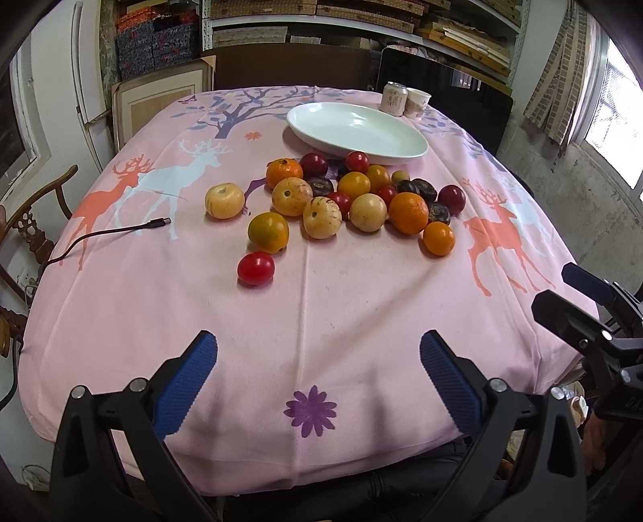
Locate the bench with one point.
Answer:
(321, 321)

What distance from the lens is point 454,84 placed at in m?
1.90

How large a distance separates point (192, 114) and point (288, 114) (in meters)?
0.29

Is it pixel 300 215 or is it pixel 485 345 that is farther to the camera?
pixel 300 215

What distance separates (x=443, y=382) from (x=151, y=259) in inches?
10.04

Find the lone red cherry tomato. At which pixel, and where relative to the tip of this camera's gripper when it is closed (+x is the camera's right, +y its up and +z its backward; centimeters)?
(256, 268), offset (-4.9, 3.2, -6.4)

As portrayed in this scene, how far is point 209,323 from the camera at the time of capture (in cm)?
17.9

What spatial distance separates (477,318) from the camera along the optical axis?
0.655 feet

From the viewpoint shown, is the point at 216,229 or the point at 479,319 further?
the point at 216,229

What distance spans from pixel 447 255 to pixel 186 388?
0.874ft

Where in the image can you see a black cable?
(156, 223)

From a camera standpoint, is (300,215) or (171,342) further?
(300,215)

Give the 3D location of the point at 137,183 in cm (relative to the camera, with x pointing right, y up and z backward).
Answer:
(-26.2, 11.8, -27.4)

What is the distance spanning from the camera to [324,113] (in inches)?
17.37

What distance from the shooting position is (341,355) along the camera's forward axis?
0.17 metres

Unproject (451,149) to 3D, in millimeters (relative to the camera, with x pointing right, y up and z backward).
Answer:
(292, 252, -442)

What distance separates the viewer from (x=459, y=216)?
0.30 metres

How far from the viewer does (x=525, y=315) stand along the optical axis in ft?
0.67

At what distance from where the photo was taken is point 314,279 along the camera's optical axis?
218 mm

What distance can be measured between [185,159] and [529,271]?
0.54 m
